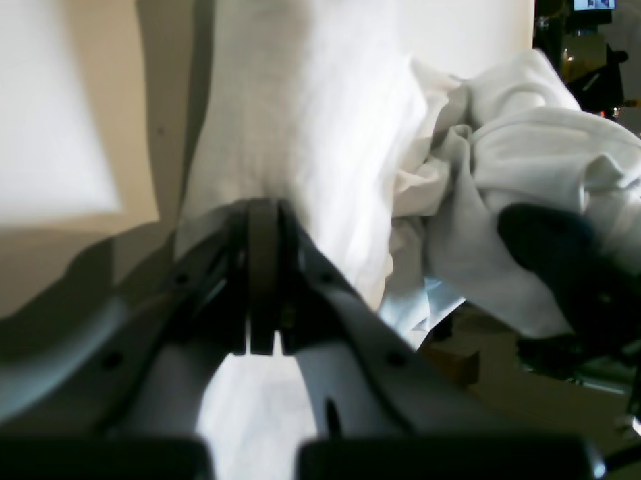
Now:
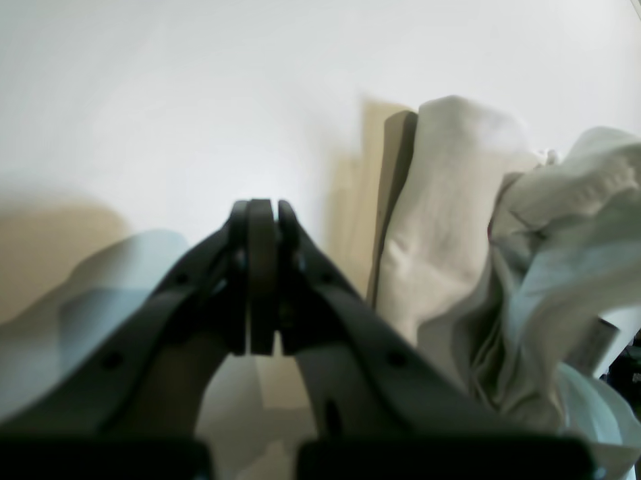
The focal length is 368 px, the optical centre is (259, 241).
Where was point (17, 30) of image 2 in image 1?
out of view
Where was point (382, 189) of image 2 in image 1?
[177, 83]
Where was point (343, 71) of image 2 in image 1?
out of view
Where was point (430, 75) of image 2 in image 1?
out of view
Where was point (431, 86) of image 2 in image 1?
out of view
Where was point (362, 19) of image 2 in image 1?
out of view
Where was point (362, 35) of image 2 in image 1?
out of view
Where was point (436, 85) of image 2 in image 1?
out of view
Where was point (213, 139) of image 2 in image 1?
out of view
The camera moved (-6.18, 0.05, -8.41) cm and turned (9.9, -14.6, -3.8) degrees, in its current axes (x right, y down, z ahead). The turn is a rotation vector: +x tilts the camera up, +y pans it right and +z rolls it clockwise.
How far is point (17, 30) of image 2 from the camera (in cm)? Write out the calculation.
In image 1: out of view, so can't triangulate
Estimated depth ≈ 11.0 cm
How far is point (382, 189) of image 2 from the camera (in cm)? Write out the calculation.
In image 1: (177, 83)
Lens distortion: small
Without the rotation = (177, 83) rotated by (-9.9, 14.6, 3.8) degrees = (282, 155)
Parallax in x = 282 - 382 = -100 px
Pixels from centre = 282 - 259 = 23 px
Depth = (focal length × move right - pixels from centre × move ahead) / parallax = (368 × (-6.18) - 23 × (-8.41)) / (-100) = (-2274.24 - (-193.43)) / (-100) = -2080.81 / (-100) = 20.8 cm
